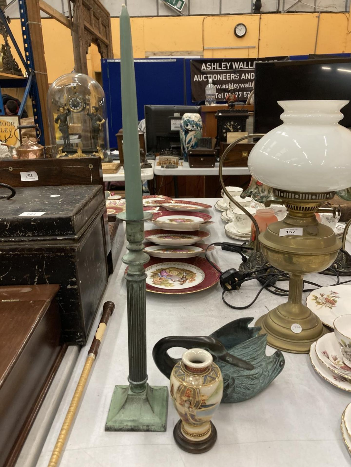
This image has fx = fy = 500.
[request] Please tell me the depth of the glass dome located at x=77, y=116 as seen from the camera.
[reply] 261.7 centimeters
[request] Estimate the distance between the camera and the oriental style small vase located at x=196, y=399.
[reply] 73.1 centimeters
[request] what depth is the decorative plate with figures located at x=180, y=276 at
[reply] 122.0 centimeters
